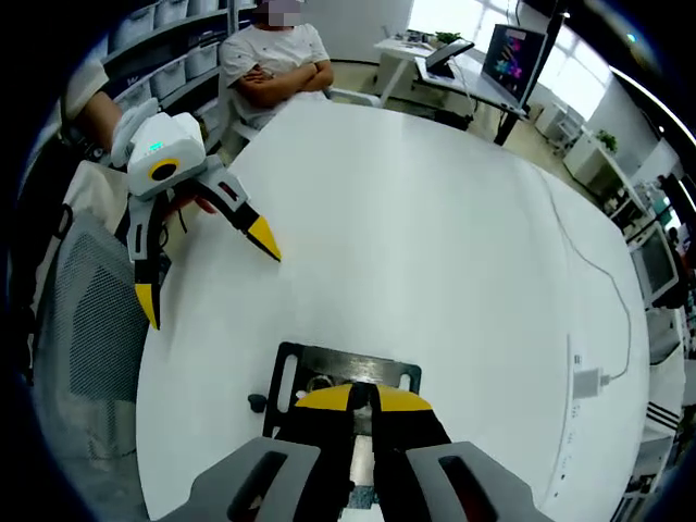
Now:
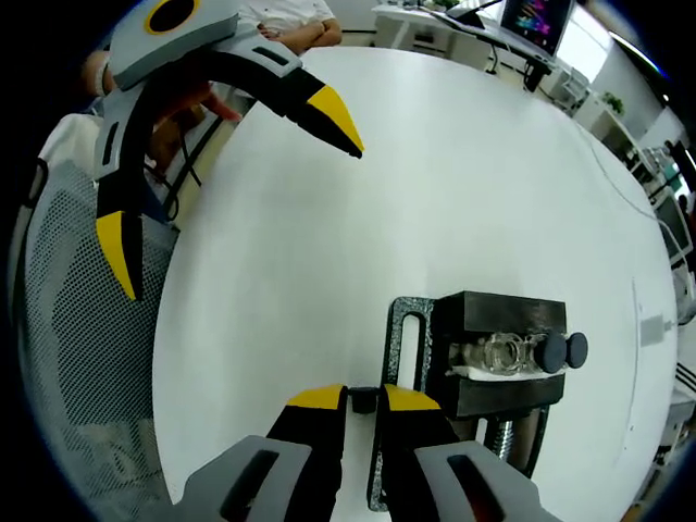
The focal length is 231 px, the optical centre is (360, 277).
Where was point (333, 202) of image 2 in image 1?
[258, 271]
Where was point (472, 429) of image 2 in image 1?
hidden
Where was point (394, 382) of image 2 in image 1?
[275, 394]
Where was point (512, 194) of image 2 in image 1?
[410, 262]
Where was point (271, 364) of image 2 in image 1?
[210, 370]
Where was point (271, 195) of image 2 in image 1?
[223, 259]
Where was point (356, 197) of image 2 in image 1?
[273, 268]
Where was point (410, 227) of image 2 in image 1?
[304, 293]
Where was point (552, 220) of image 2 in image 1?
[453, 284]
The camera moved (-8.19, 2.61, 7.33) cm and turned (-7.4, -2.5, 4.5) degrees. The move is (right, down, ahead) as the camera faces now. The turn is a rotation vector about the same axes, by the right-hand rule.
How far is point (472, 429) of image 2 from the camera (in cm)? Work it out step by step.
Match in image 1: hidden, so can't triangulate
Estimated depth ≈ 11.3 cm
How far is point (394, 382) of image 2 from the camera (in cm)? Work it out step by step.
Match in image 1: (275, 394)
Lens distortion: too large to triangulate
Estimated depth ≈ 12.6 cm
